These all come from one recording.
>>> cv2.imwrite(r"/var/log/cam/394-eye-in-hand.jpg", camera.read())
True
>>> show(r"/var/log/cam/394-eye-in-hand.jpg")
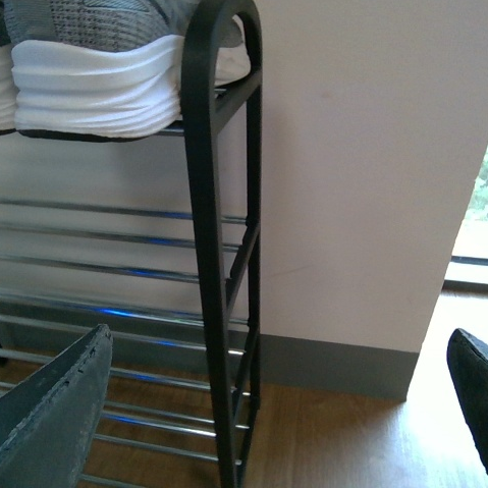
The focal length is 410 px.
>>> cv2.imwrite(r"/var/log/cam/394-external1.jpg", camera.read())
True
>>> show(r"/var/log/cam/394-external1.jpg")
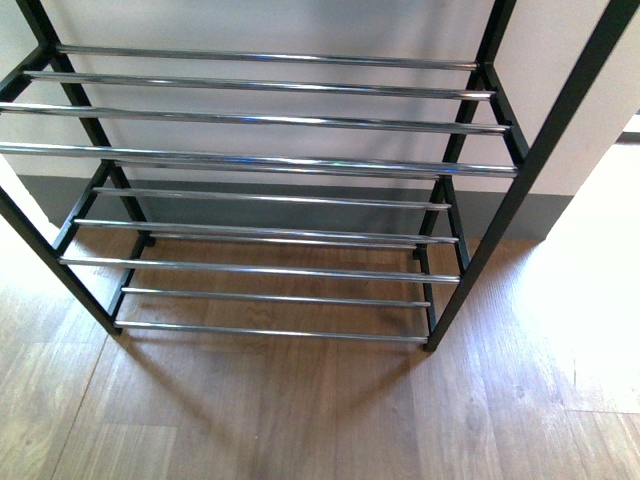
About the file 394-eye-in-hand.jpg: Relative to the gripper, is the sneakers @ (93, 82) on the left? yep
